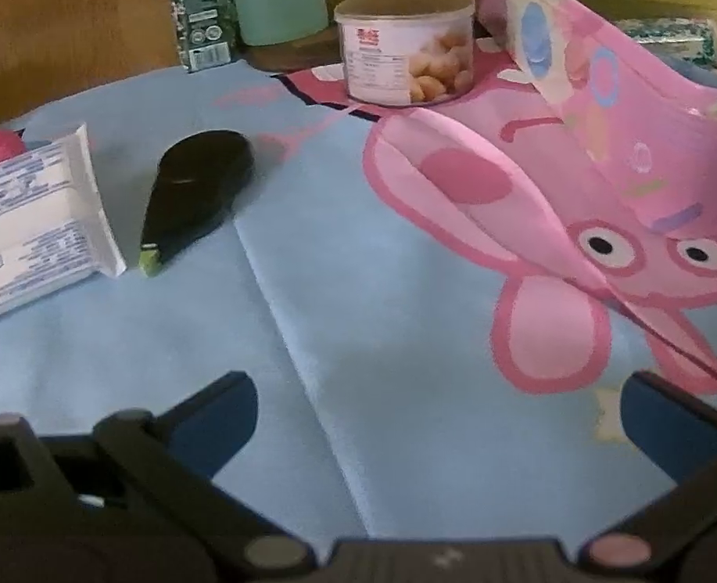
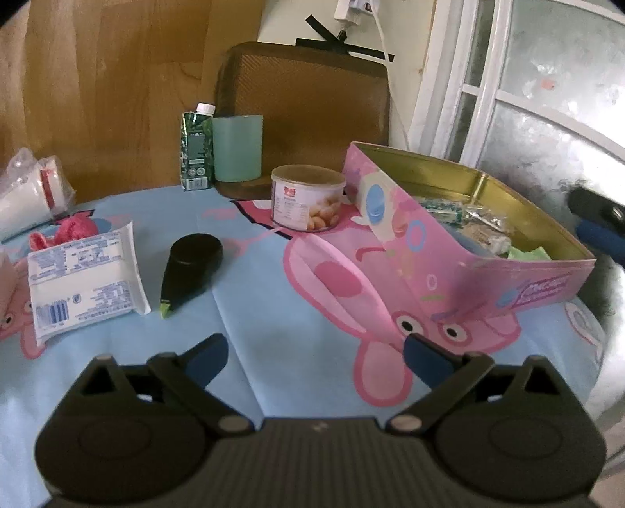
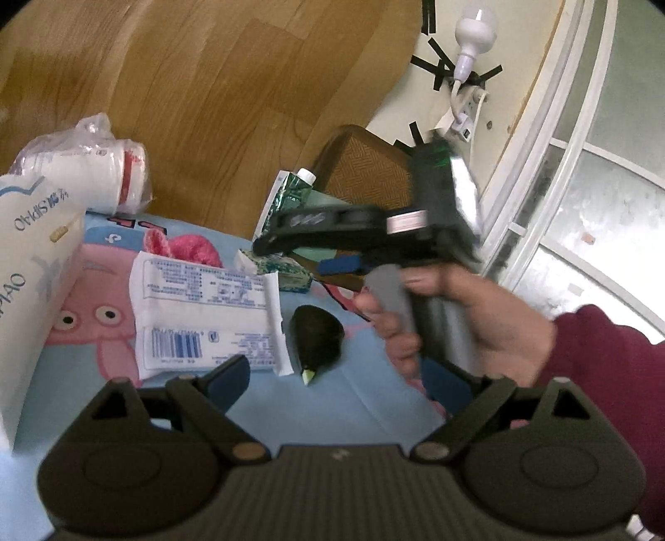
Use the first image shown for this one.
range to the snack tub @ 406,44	0.300 m
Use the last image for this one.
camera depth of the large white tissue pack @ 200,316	0.169 m
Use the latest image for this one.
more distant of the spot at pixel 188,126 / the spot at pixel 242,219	The spot at pixel 242,219
